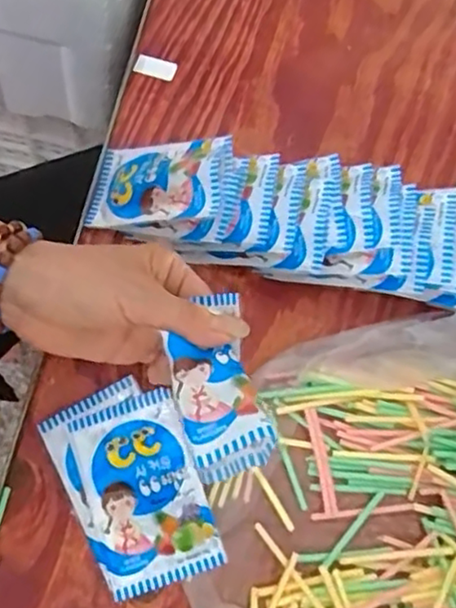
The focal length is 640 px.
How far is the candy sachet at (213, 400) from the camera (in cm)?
32.0
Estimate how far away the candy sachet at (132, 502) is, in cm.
38.7
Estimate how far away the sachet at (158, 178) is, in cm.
44.8
